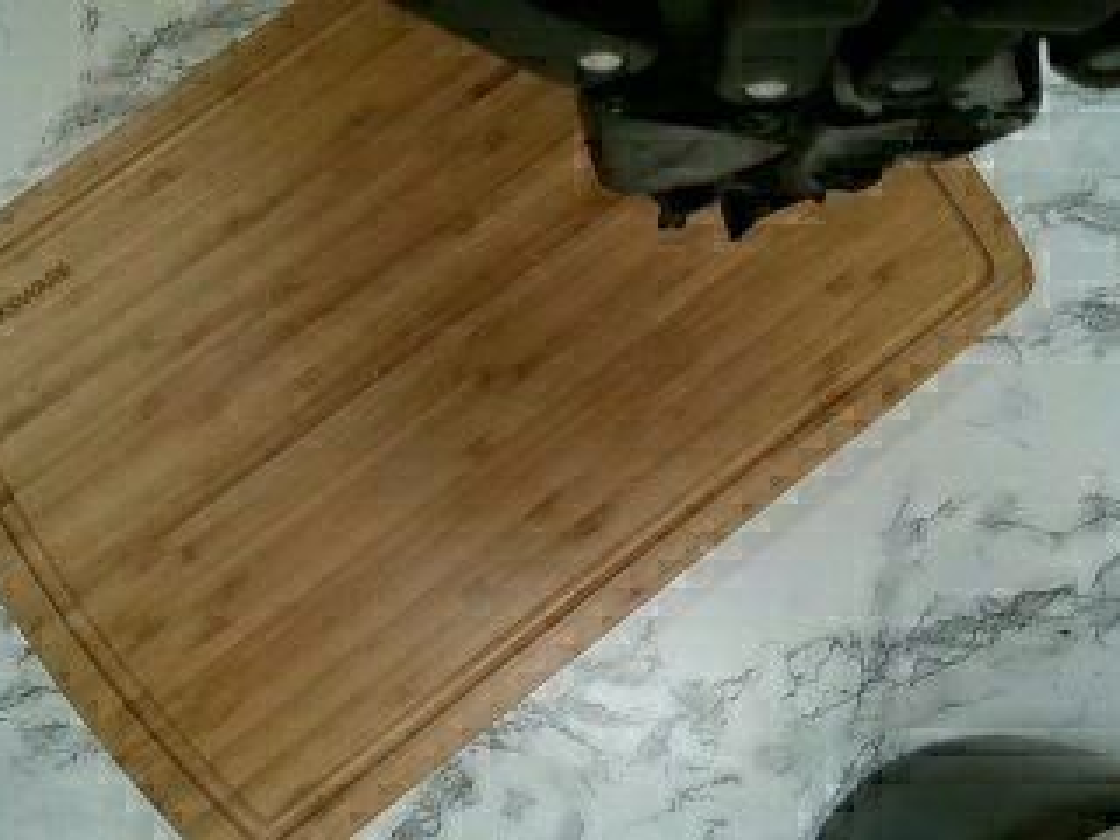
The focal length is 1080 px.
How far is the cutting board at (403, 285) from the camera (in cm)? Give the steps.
Actual span ~ 29.3 cm
Opposite edges: (221, 57), (649, 594)
Span in the image = sqrt((649 - 221)**2 + (594 - 57)**2) = 687 px
Distance = focal length * actual span / span in the image = 1080 * 29.3 / 687 = 46.1 cm
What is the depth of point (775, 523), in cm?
43.2
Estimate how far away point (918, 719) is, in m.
0.42
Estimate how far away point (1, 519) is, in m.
0.44
